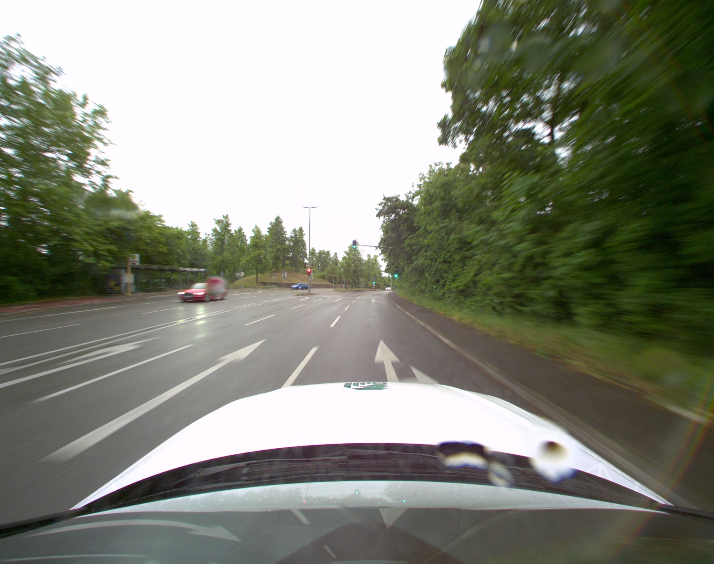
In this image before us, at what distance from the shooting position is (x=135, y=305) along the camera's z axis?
16.8 meters

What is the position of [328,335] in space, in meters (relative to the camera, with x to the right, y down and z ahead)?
(-0.99, 1.59, 7.87)

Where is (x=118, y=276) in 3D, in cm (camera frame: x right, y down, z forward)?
(-2044, -33, 2243)

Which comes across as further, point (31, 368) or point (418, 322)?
point (418, 322)

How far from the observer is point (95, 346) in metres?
6.38

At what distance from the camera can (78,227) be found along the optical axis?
18.4 m

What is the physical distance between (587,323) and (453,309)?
5.99 metres

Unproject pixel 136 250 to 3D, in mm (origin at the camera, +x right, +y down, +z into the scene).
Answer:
(-22862, -3005, 27095)

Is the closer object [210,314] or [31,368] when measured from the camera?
[31,368]

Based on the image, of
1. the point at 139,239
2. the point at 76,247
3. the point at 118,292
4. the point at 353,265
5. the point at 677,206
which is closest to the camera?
the point at 677,206

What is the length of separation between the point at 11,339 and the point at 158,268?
2309 centimetres

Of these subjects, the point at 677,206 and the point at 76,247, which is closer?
the point at 677,206

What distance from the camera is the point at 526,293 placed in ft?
22.9

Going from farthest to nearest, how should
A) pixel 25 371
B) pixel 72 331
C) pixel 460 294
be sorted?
pixel 460 294 > pixel 72 331 > pixel 25 371

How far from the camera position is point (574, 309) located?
5.49 metres

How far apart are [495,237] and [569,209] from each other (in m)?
2.04

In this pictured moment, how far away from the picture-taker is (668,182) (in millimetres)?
4011

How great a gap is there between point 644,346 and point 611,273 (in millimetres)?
2164

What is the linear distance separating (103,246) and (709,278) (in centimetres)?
2974

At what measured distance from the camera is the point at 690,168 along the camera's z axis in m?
3.38

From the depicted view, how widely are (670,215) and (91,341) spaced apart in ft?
40.7

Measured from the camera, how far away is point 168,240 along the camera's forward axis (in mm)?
27403

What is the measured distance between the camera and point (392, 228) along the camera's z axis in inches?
889
